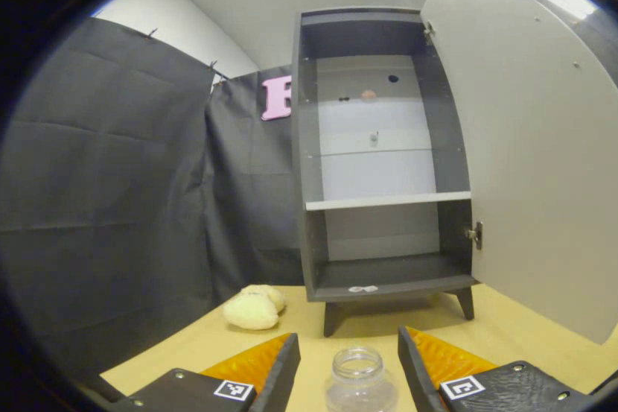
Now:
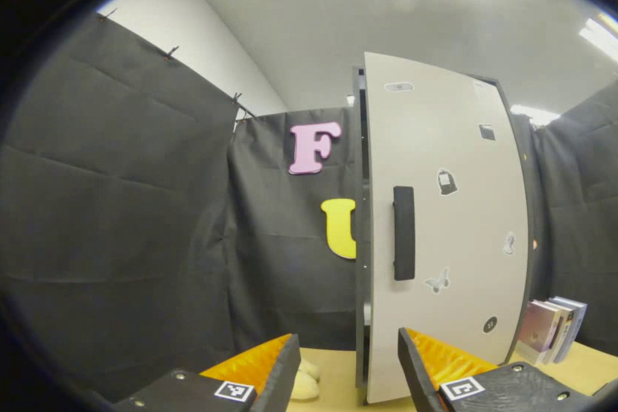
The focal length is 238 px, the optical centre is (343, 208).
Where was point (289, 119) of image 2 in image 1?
[261, 76]
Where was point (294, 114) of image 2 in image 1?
[265, 71]
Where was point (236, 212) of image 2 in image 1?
[213, 160]
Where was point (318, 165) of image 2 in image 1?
[288, 110]
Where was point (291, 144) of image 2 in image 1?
[263, 96]
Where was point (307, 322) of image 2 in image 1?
[283, 258]
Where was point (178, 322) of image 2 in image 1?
[158, 265]
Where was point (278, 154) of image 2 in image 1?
[252, 105]
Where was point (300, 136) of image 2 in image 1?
[271, 88]
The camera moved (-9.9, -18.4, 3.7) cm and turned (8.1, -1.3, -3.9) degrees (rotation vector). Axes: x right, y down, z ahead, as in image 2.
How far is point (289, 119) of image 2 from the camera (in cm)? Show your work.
Same point in image 1: (261, 76)
Lens distortion: too large to triangulate
Depth by eye ~ 123.1 cm
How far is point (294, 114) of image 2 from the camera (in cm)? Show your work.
Same point in image 1: (265, 71)
Lens distortion: too large to triangulate
Depth by eye ~ 124.0 cm
